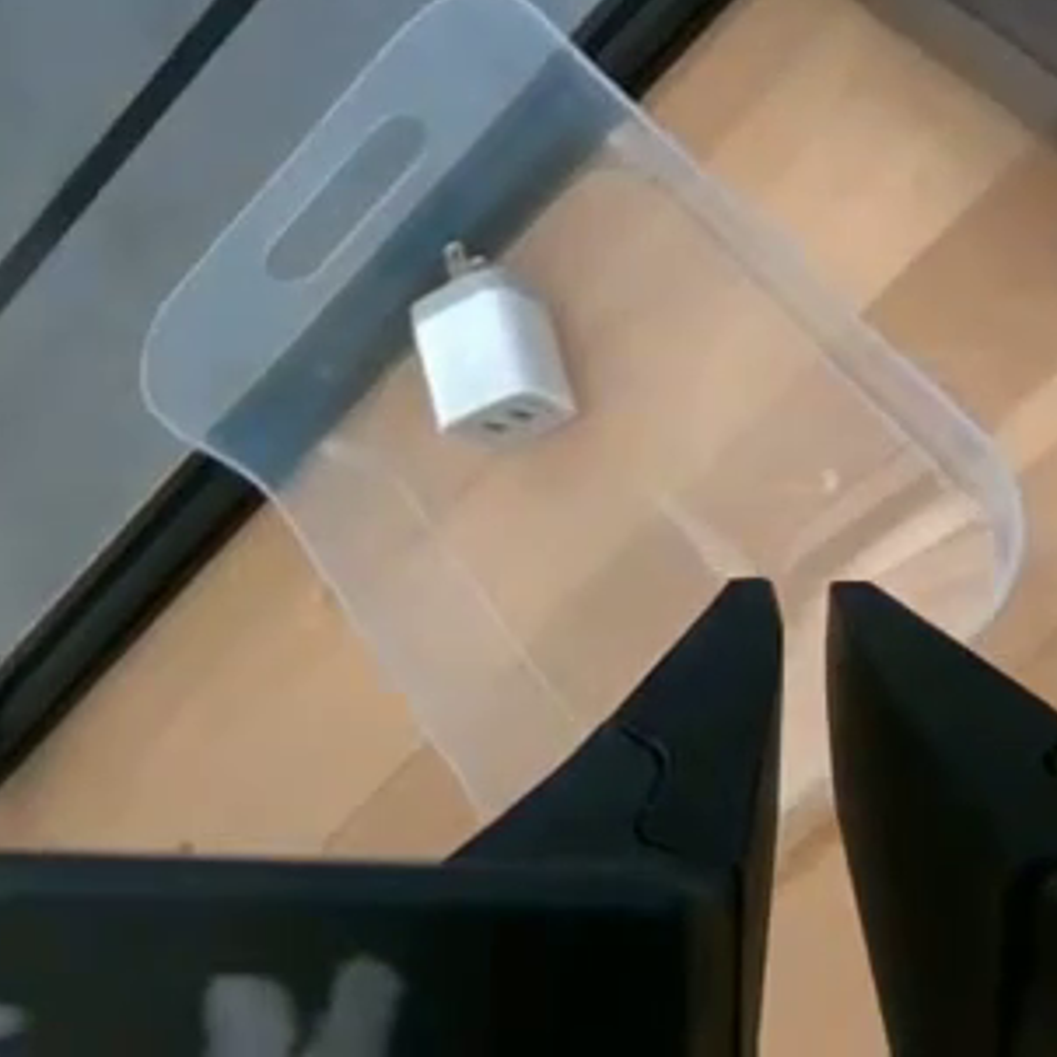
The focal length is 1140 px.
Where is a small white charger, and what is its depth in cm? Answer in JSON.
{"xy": [491, 355], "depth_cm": 29.9}
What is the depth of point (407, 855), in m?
0.321
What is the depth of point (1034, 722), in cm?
7.5
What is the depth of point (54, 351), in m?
1.582
